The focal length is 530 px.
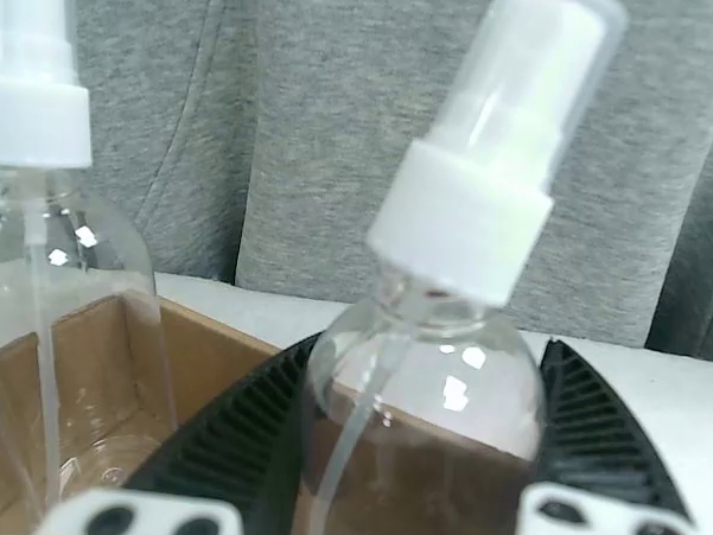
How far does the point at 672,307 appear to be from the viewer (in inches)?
9.83

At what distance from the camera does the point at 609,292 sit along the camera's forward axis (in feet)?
0.73

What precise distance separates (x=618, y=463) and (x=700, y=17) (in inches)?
6.00

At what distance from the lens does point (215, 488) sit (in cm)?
8.1

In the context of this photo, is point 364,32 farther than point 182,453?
Yes

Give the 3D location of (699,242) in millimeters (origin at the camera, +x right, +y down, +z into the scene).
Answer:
(150, -11, 230)

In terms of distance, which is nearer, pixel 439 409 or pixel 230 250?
pixel 439 409

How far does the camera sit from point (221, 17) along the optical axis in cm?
21.3

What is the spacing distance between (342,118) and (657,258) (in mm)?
138

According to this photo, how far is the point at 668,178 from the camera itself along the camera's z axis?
0.19 metres

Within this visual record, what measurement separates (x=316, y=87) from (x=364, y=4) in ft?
0.12

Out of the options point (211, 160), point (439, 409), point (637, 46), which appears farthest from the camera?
point (211, 160)

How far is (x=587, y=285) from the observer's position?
0.22m

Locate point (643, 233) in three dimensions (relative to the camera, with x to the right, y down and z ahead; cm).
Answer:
(11.2, -1.3, 20.6)

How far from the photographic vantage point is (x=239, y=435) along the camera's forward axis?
0.09 metres

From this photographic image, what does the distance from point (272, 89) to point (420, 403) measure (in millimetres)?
165

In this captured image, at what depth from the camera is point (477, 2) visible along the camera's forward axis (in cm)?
17.8

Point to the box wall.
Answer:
(93, 348)
